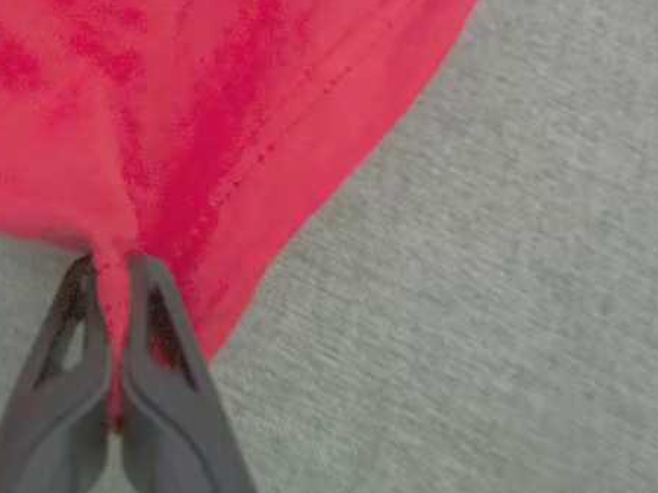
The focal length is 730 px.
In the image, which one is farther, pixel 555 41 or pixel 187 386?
pixel 555 41

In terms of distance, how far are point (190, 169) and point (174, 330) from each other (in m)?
0.049

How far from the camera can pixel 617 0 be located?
0.628ft

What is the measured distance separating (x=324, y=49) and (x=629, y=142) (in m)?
0.074

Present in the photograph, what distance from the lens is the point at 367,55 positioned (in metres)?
0.144

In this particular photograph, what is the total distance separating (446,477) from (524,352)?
0.094ft

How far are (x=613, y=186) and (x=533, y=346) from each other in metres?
0.043

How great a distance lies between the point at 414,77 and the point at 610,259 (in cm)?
5.4

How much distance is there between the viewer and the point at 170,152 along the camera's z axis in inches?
4.99

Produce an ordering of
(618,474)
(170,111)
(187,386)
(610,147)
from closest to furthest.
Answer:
(187,386) < (170,111) < (618,474) < (610,147)

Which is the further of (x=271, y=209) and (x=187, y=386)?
(x=271, y=209)

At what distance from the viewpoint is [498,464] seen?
0.469ft

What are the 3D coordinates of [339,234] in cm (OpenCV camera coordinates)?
(0.2, -0.2, 14.2)

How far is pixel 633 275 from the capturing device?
167 mm

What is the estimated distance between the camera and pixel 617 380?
158 millimetres

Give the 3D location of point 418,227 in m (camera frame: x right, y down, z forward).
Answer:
(0.016, -0.004, 0.150)

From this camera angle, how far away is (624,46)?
0.613 feet

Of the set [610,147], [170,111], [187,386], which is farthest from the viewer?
[610,147]

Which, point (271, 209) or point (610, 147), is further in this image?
point (610, 147)

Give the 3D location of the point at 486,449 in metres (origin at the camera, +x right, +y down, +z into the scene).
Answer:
(0.026, 0.035, 0.143)

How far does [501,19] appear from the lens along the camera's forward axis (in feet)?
0.572

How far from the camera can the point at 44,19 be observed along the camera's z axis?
0.383ft

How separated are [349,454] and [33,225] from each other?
6.6 centimetres
